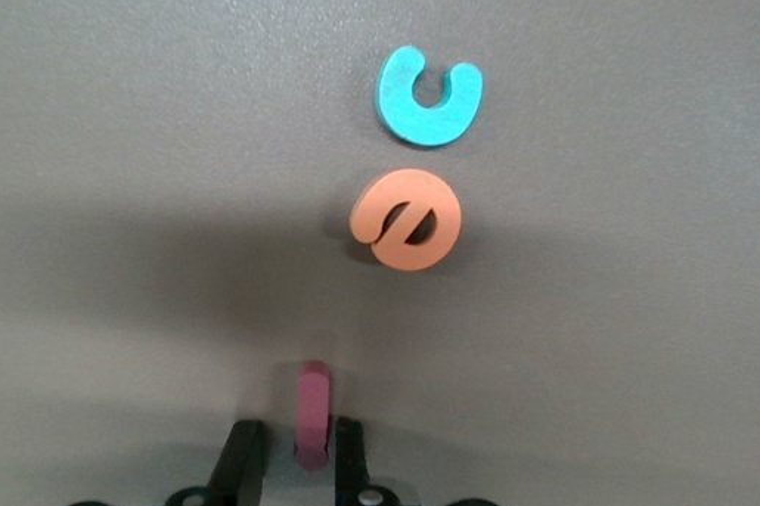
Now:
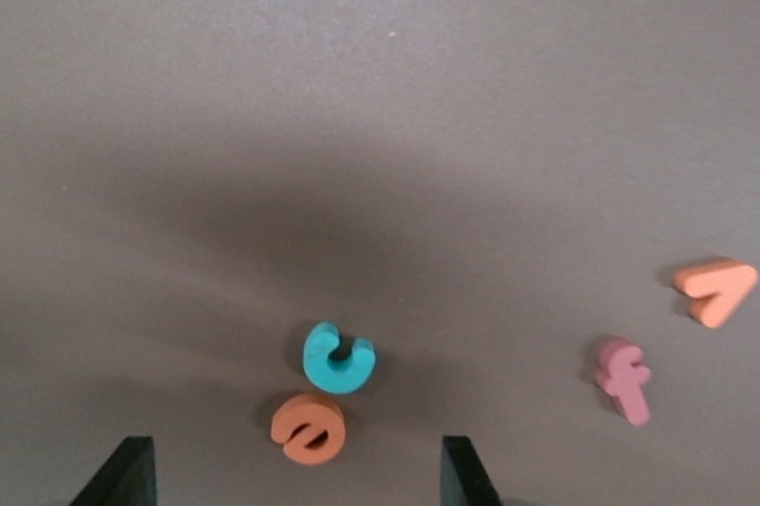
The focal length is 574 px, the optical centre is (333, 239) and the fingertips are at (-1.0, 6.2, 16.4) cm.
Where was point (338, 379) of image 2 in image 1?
[435, 121]
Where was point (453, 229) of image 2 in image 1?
out of view
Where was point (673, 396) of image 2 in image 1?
out of view
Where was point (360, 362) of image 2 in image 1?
[461, 87]
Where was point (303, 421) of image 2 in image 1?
[398, 199]
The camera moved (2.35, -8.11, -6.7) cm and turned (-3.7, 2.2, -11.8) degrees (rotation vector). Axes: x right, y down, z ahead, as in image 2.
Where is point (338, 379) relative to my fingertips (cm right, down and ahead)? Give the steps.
Same point in image 1: (435, 121)
Lens distortion: small
Without the rotation = (435, 121) rotated by (3.7, -2.2, 11.8) degrees = (440, 104)
Shift in y = 104 − 379 = -275 px
Pixels from centre = 104 − 239 = -135 px
Depth = (focal length × move down − pixels from centre × move ahead) / shift = (574 × (-8.11) − (-135) × (-6.7)) / (-275) = (-4655.14 − 904.5) / (-275) = -5559.64 / (-275) = 20.2 cm
Right of the camera = (x − centre x) × depth / focal length = (338 − 333) × 20.2 / 574 = 0.2 cm
Down from the camera = (y − centre y) × depth / focal length = (379 − 239) × 20.2 / 574 = 4.9 cm
From the fingertips = (right, down, depth) − fingertips = (0.2, 4.9, 20.2) − (-1.0, 6.2, 16.4) = (1.2, -1.3, 3.8) cm
Is that point where the fingertips would close? no
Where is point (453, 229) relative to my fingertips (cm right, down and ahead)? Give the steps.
Same point in image 1: out of view, so can't triangulate
Estimated depth ≈ 19.6 cm
Right of the camera = (x − centre x) × depth / focal length = (453 − 333) × 19.6 / 574 = 4.1 cm
Down from the camera = (y − centre y) × depth / focal length = (229 − 239) × 19.6 / 574 = -0.3 cm
From the fingertips = (right, down, depth) − fingertips = (4.1, -0.3, 19.6) − (-1.0, 6.2, 16.4) = (5.1, -6.5, 3.2) cm
Is that point where the fingertips would close? no
